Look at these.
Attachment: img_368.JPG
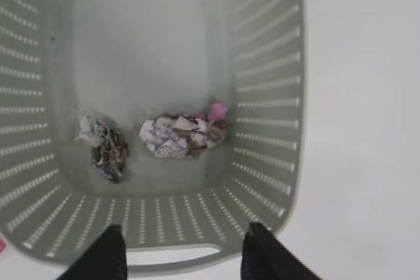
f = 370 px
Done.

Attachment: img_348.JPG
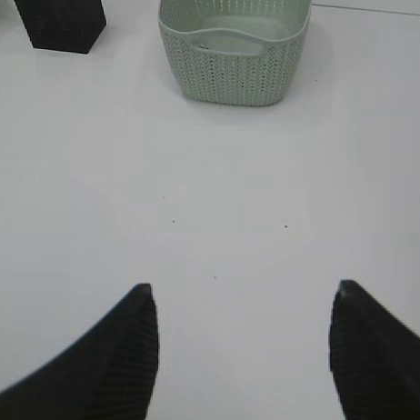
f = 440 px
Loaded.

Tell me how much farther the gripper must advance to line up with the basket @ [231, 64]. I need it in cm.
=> Roughly 35.9 centimetres ahead of the tips.
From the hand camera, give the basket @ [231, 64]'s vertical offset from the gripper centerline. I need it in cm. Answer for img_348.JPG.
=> That's 1.3 centimetres up, gripper frame.
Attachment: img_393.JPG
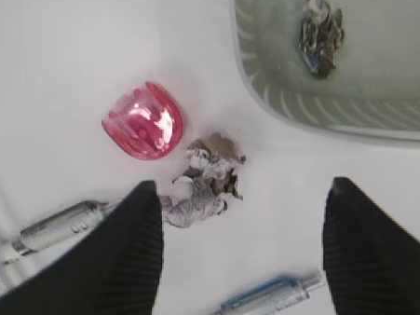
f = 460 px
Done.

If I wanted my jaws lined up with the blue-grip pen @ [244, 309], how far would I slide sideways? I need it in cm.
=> About 0.3 centimetres right, I think.
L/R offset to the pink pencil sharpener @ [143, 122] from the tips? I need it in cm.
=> 5.1 centimetres left, approximately.
